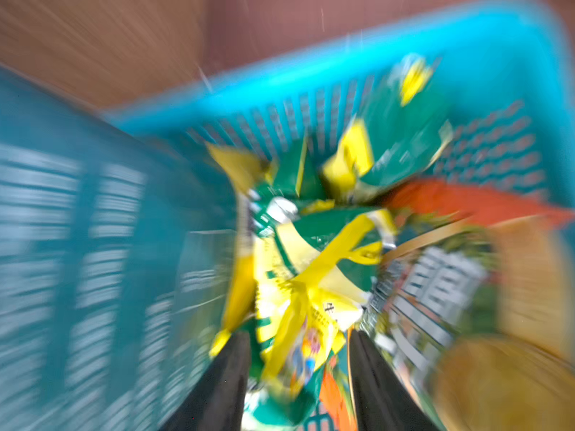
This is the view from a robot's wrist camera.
depth of point 415,85 = 13.8 cm.
depth of point 209,337 = 13.3 cm.
depth of point 518,55 = 13.5 cm.
depth of point 131,359 = 10.1 cm.
